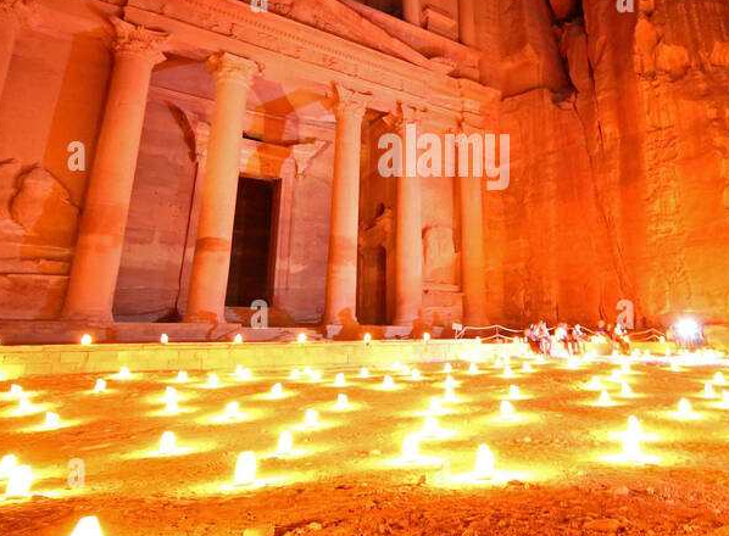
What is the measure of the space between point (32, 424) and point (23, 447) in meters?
1.24

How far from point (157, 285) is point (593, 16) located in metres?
15.8

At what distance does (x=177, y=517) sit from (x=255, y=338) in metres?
11.2

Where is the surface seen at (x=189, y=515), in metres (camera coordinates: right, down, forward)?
(-0.89, 1.31, 3.47)

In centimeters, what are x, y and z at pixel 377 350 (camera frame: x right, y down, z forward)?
(44, 175, 1338)

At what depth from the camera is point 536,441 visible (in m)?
5.02

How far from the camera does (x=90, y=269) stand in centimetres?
1428

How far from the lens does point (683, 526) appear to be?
9.35 feet

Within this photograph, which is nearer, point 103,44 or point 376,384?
point 376,384

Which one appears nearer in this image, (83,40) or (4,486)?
(4,486)

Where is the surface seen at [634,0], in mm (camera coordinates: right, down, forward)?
(8182, -8068, 15873)

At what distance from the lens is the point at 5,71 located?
14.2 metres

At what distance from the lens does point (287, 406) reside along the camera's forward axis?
7502mm

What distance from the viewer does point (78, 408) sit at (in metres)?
7.66

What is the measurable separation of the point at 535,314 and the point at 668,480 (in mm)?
15079

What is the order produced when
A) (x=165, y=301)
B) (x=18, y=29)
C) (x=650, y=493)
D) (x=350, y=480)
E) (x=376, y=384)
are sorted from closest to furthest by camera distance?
(x=650, y=493) < (x=350, y=480) < (x=376, y=384) < (x=18, y=29) < (x=165, y=301)

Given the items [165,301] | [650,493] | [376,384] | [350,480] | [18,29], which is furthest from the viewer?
[165,301]

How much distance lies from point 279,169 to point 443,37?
25.3 ft

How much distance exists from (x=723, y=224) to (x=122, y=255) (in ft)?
52.8

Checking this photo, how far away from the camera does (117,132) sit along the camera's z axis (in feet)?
49.1

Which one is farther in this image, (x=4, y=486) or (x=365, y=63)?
(x=365, y=63)

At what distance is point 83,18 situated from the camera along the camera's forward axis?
15.2 m

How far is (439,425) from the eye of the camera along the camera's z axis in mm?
5909
